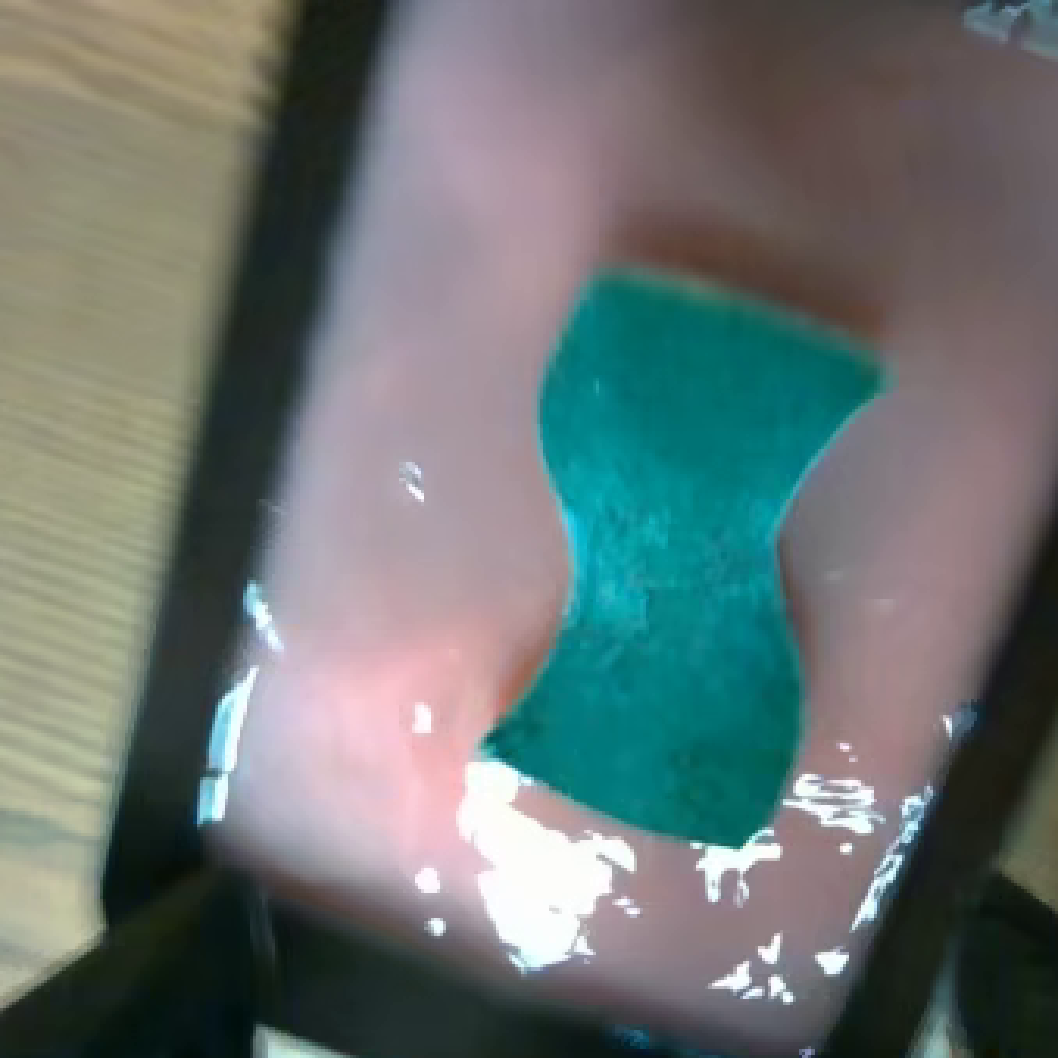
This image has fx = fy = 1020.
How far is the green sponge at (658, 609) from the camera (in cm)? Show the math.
Real size ≈ 11.3 cm
Edge pixels: (611, 817), (731, 297)
Size in pixels = √((731 − 611)² + (817 − 297)²) = 534 px
Depth = focal length × real size ÷ size in pixels = 1020 × 11.3 ÷ 534 = 21.6 cm
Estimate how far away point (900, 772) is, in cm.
24.5
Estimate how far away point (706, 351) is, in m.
0.205
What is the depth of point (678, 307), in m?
0.204
